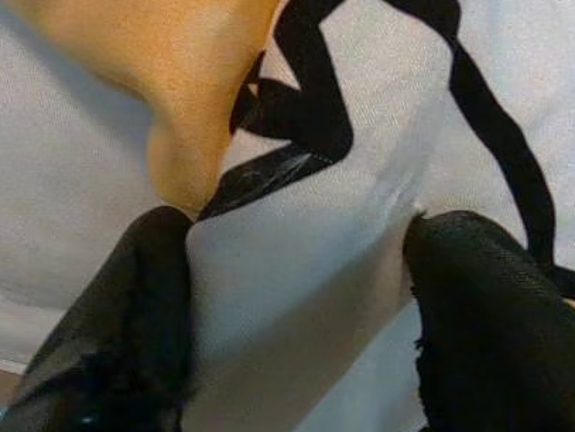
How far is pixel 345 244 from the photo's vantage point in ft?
0.28

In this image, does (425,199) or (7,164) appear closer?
(425,199)

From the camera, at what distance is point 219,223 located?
79 millimetres

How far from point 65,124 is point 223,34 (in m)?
0.06

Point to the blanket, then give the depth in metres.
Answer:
(376,109), 0.081 metres

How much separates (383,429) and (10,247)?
0.329 feet

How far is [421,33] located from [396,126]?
0.55 inches

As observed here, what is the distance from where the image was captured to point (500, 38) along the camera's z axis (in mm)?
95

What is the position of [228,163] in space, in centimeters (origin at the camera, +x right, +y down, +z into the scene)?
(-0.8, -0.7, 7.8)

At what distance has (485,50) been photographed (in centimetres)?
9.2

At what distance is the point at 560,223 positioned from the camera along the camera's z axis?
0.368 ft

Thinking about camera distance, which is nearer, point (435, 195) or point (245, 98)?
point (245, 98)

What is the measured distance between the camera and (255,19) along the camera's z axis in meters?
0.08

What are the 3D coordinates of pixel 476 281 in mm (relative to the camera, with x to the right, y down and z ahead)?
(25, 9, 77)

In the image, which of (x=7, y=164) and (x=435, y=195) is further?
(x=7, y=164)

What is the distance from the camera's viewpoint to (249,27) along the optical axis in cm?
7.9

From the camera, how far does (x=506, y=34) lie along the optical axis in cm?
9.6

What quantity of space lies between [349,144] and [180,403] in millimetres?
40
